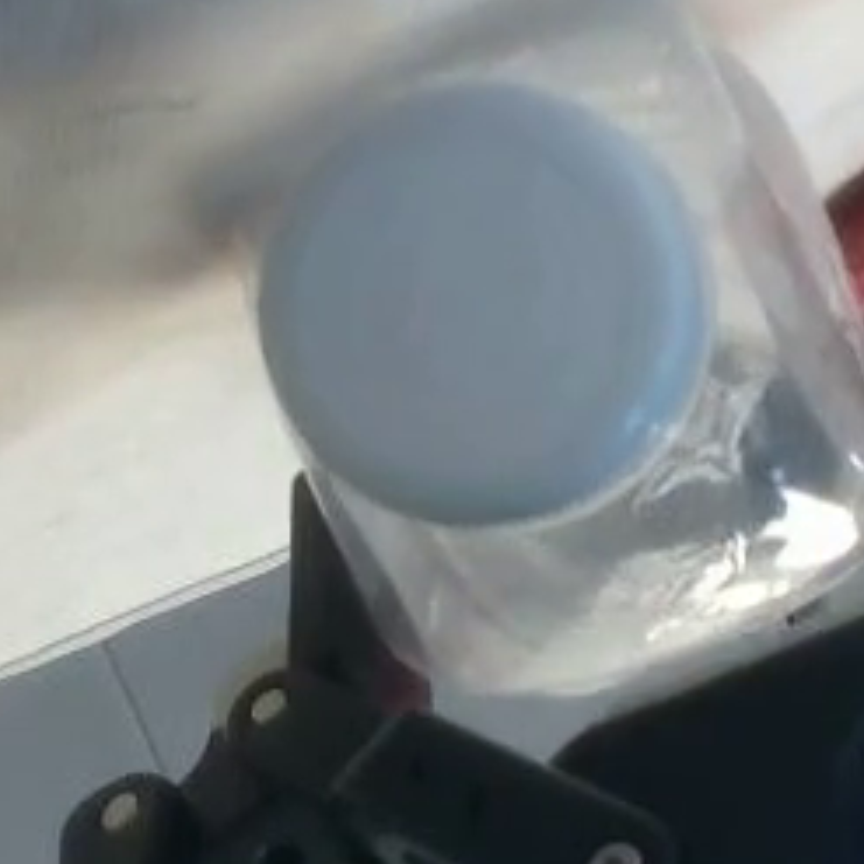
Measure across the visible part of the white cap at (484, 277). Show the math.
Real size ≈ 3.5 cm
Endpoints: (484, 85), (484, 522)
Size in pixels = 522 - 85 = 437 px
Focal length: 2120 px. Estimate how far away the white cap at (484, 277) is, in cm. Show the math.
Distance = focal length * real size / size in pixels = 2120 * 3.5 / 437 = 17.0 cm
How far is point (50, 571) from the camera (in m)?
0.470
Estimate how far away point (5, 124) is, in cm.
17.1
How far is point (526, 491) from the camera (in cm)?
16.8
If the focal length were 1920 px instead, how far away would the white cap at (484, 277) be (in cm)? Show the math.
Distance = focal length * real size / size in pixels = 1920 * 3.5 / 437 = 15.4 cm
